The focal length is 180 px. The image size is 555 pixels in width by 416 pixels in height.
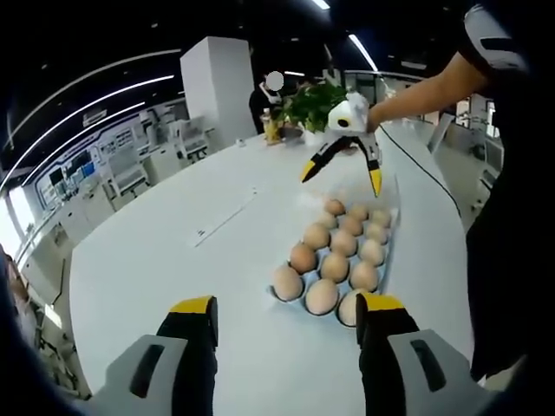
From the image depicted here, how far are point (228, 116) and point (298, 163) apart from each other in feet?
8.841

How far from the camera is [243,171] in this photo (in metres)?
0.694

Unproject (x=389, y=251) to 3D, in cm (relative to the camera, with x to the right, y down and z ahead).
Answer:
(19.2, 7.4, 28.6)

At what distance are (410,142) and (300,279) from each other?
111.2 centimetres

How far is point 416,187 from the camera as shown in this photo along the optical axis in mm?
446

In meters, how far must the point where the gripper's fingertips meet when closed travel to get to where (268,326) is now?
0.140

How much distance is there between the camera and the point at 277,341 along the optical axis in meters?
0.195

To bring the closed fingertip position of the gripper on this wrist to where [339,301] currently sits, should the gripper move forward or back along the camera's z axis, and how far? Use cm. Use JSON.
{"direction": "forward", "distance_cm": 7.9}

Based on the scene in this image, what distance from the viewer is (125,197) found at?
5.374 feet

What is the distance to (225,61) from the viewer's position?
2286 mm

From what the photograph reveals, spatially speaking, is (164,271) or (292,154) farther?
(292,154)

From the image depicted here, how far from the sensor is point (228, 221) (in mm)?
428

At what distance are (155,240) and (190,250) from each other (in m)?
0.139

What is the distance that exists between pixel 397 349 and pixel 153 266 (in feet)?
1.432

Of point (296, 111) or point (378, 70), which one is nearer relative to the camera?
point (296, 111)

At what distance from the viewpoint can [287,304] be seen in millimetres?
240

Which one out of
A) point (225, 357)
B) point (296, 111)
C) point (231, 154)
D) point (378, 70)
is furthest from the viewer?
point (378, 70)

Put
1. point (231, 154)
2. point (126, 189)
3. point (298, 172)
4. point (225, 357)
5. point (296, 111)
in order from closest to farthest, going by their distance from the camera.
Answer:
point (225, 357) → point (298, 172) → point (296, 111) → point (231, 154) → point (126, 189)

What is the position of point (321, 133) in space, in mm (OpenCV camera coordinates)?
(179, -365, 797)

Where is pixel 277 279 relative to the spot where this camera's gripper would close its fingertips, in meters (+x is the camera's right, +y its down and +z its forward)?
(-0.005, 0.042, 0.112)

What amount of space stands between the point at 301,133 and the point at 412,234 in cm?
77.9

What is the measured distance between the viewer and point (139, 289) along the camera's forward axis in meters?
0.267

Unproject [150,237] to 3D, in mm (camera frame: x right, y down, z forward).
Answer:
(-367, 72, 410)

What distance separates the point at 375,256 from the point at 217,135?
3065mm

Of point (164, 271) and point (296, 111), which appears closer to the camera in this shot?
point (164, 271)

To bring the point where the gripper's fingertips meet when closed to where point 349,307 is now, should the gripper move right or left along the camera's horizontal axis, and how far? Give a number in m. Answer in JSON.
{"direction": "right", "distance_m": 0.081}

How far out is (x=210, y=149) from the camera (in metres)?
2.631
